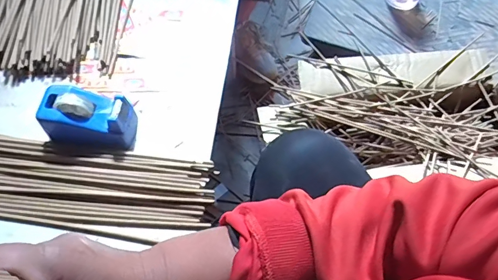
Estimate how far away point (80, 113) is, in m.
0.45
